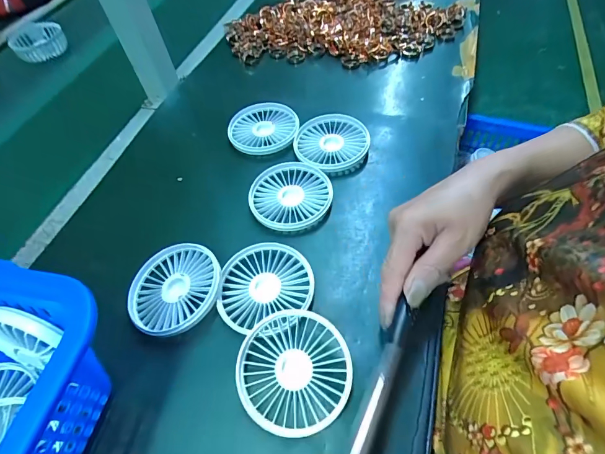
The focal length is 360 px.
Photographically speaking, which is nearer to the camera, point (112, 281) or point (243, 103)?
point (112, 281)

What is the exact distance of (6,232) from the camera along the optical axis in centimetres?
102.9

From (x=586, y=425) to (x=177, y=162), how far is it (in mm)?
426

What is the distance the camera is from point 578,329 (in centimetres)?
17.8

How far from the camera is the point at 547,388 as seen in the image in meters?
0.179

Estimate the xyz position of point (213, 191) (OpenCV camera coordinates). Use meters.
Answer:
(-0.106, -0.042, 0.429)

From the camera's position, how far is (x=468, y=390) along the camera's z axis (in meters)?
0.218

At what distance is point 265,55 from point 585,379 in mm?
533

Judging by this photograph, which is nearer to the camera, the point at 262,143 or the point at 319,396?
the point at 319,396

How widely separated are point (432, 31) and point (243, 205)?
415 mm

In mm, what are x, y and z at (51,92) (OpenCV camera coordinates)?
(-522, -279, 745)

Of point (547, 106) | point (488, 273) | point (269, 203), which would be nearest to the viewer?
point (488, 273)

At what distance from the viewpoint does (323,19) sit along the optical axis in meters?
0.564

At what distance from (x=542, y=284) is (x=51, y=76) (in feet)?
2.882

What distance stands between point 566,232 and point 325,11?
52.4cm

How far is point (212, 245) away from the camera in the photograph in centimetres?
41.9

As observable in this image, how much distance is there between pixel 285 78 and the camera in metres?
0.508

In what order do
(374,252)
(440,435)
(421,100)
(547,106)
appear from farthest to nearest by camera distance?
(547,106) → (421,100) → (374,252) → (440,435)

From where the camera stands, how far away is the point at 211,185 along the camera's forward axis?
0.429 m

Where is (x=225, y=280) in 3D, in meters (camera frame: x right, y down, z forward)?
(-0.072, 0.050, 0.336)

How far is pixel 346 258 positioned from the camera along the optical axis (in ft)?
1.135

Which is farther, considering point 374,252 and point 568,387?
point 374,252

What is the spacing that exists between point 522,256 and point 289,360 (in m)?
0.183
